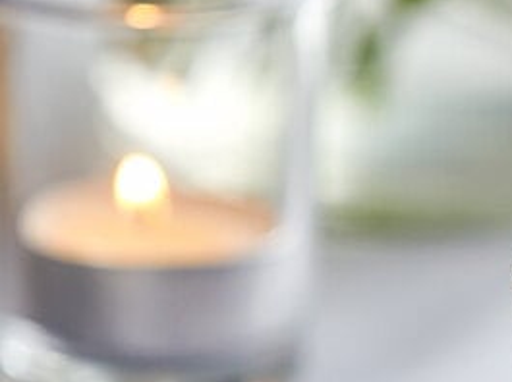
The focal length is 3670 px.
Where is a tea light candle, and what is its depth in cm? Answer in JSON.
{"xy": [153, 269], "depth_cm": 56.0}
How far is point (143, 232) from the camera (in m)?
0.573
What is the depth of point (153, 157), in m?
0.584
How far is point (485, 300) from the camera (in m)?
0.623
